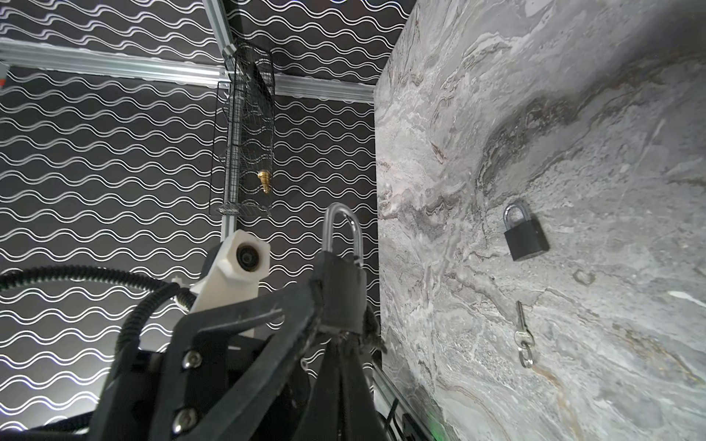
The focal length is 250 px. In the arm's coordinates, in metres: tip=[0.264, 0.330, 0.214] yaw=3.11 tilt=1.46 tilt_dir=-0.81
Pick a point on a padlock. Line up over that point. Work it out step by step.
Padlock: pixel (338, 290)
Where the gripper would land: (338, 355)
Offset right in the image ≈ -0.002 m
Offset up in the image ≈ 0.022 m
Image right, in the arm's axes = (cos(yaw), sin(yaw)) = (cos(3.11), sin(3.11)) = (-1.000, 0.032)
Image up, in the arm's axes = (-sin(yaw), cos(yaw)) = (-0.032, -1.000)
Move = offset right × image right + offset up × image up = -0.002 × (-1.000, 0.032) + 0.022 × (-0.032, -1.000) = (0.001, -0.022) m
New position = tip + move = (0.264, 0.330) + (0.001, -0.022) = (0.265, 0.308) m
Distance to move = √(0.001² + (-0.022)²) = 0.022 m
Already lined up (within 0.02 m)? 0.022 ≥ 0.02, so no
